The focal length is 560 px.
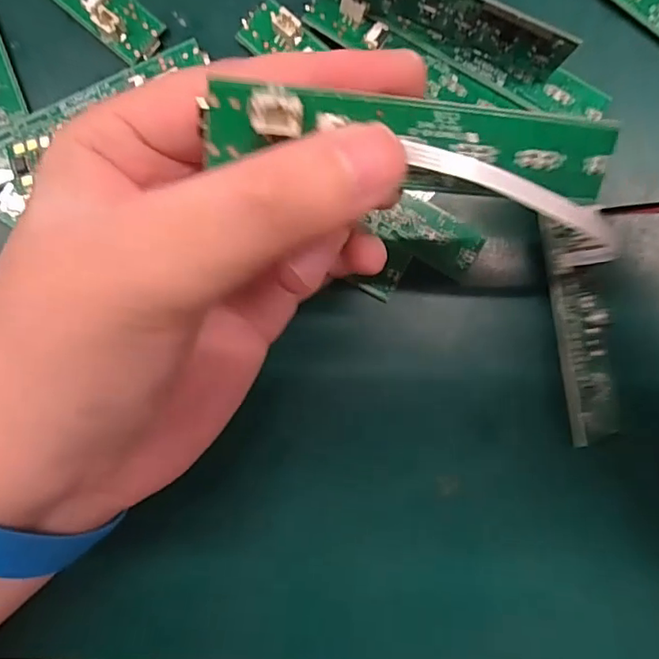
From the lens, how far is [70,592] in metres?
0.164

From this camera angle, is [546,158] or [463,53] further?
[463,53]

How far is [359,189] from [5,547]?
0.368 ft

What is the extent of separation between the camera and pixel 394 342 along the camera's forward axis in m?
0.190

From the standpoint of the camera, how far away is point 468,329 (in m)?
0.187

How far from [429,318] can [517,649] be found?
4.51 inches

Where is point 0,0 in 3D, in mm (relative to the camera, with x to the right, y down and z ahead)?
(-111, -111, 192)

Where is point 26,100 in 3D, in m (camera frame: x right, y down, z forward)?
(-0.102, -0.077, 0.191)

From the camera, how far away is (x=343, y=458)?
19.3 centimetres

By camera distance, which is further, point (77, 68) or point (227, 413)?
point (77, 68)

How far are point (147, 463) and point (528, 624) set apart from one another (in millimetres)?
140

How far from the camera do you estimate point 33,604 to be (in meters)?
0.163

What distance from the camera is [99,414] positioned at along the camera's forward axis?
11.1 cm

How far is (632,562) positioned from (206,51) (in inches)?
8.71

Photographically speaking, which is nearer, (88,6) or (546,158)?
(546,158)

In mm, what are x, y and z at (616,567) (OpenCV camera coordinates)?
(97, 80, 188)

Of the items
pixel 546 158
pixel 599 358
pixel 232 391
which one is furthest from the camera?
pixel 599 358

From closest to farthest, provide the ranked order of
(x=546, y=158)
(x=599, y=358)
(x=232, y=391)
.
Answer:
(x=546, y=158)
(x=232, y=391)
(x=599, y=358)

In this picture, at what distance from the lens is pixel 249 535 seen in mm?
187

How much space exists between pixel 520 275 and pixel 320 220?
0.107 meters

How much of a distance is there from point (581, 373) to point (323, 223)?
11.6cm

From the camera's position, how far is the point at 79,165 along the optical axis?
4.65 inches

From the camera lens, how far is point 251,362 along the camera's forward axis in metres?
0.158
